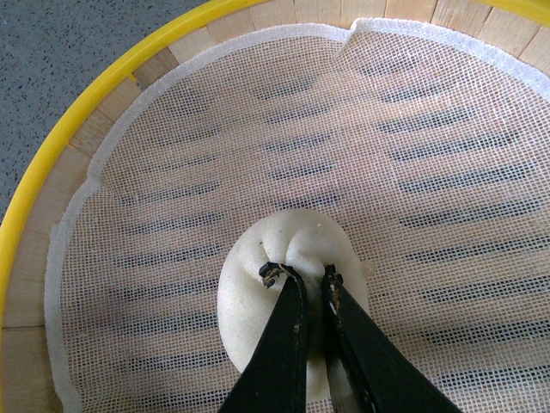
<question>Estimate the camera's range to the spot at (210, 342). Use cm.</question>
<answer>13.0 cm</answer>
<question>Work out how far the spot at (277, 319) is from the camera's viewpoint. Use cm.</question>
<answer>7.4 cm</answer>
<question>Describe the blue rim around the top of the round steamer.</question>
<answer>The rim is actually yellow, not blue.</answer>
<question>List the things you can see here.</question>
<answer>I can see a white bun, a round steamer basket with a yellow rim, a mesh cloth liner, a grey speckled surface and the gripper's two black fingers.</answer>
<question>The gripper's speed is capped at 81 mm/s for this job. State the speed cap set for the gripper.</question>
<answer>The gripper's speed is capped at 81 mm/s.</answer>
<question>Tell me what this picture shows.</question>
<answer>Two black gripper fingers are at a pleated white bun that sits on a mesh cloth inside a round, slatted steamer basket.</answer>
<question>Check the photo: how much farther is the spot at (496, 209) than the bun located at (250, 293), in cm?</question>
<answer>3.6 cm</answer>
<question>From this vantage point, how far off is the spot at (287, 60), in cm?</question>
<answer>15.3 cm</answer>
